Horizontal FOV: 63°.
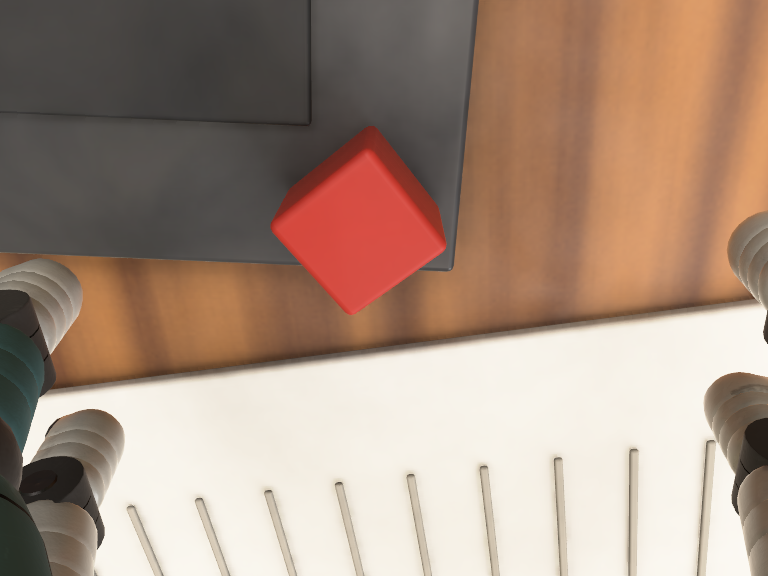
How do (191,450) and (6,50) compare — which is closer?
(6,50)

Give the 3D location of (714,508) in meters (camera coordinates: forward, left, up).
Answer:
(0.230, -0.120, -0.080)

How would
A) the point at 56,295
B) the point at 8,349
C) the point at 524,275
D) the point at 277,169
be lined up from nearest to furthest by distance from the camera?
the point at 8,349, the point at 56,295, the point at 277,169, the point at 524,275

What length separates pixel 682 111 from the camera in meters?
0.177

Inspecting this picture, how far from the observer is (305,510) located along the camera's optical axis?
23.3 centimetres

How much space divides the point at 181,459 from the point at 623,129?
0.594 ft

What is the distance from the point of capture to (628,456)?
0.221 meters

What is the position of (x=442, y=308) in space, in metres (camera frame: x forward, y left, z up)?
(0.204, -0.019, -0.007)

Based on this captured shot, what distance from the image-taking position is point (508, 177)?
0.186 metres

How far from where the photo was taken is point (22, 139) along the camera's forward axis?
16.5cm

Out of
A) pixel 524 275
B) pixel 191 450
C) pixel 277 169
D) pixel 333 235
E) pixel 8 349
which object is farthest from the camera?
pixel 191 450

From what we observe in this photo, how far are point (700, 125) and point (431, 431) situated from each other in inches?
4.97

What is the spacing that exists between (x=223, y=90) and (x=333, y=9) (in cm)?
3.3

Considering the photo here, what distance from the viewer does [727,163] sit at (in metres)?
0.183

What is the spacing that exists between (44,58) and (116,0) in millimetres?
24

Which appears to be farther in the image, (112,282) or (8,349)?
(112,282)

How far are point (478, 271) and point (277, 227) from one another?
78 mm

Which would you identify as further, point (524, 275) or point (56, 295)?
point (524, 275)

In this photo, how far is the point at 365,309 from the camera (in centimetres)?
20.5

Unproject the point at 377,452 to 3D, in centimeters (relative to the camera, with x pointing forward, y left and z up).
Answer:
(22.1, 0.2, -5.8)

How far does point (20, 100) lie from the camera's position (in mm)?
158

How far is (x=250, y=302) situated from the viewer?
0.204 m

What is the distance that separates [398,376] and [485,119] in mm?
86
